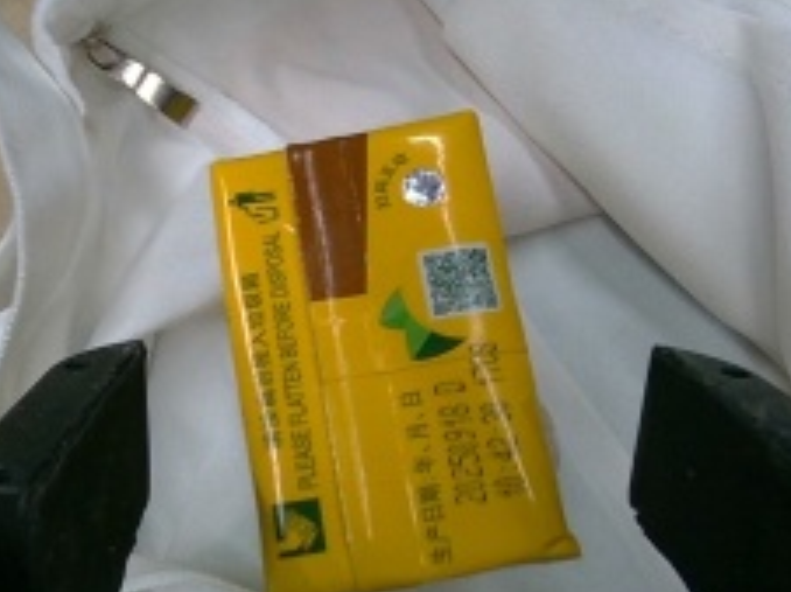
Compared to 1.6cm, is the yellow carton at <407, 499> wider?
Yep.
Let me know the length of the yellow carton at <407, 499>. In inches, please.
2.4in.
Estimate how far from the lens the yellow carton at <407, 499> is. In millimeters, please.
96mm.
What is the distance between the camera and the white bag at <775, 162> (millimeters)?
177mm.
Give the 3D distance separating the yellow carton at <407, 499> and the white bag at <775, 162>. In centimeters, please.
14.0cm.
